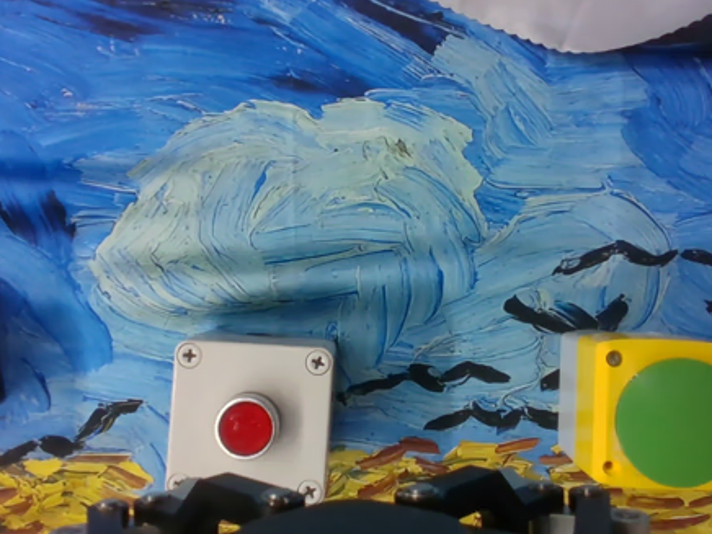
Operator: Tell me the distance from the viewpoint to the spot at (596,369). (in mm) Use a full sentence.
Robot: The distance between the lens and the spot at (596,369) is 362 mm.
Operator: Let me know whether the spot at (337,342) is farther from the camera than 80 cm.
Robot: no
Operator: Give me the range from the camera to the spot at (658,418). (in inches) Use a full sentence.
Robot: The depth of the spot at (658,418) is 13.4 in.
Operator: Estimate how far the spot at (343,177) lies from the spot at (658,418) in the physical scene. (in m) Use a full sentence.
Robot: The spot at (343,177) lies at a distance from the spot at (658,418) of about 0.208 m.
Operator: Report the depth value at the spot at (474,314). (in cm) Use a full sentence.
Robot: The camera is separated from the spot at (474,314) by 42.2 cm.
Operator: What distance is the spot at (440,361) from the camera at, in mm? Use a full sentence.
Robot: The spot at (440,361) lies at roughly 422 mm from the camera.
